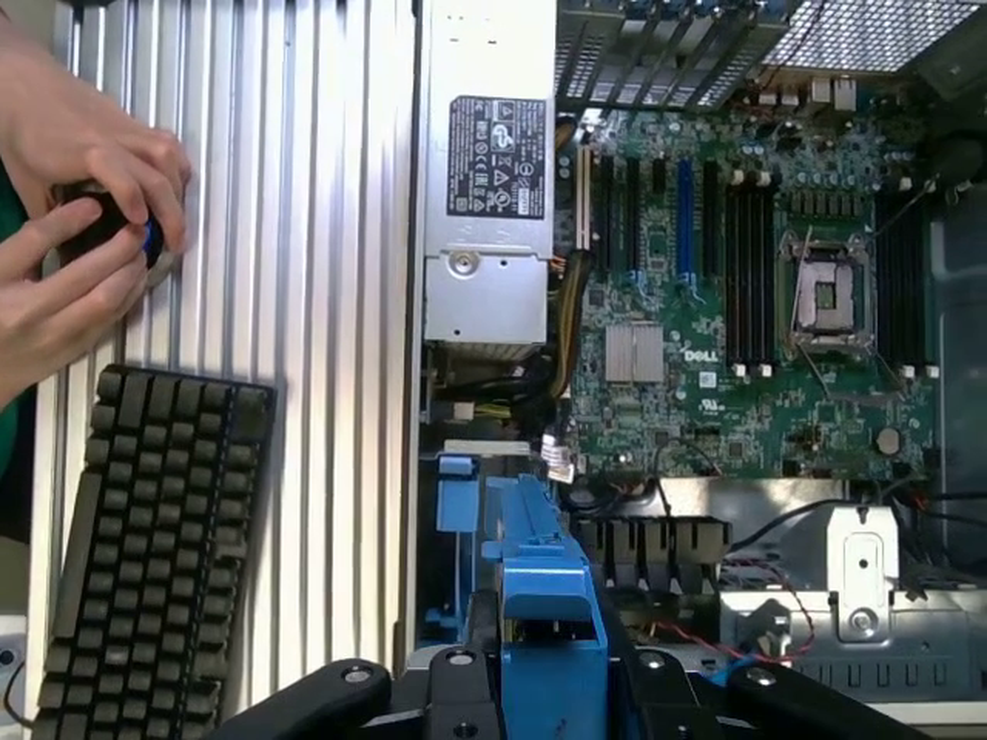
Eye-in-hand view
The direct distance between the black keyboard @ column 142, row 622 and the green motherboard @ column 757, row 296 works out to 50 cm.
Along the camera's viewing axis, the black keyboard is 41 cm out.
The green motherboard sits 46 cm from the camera.
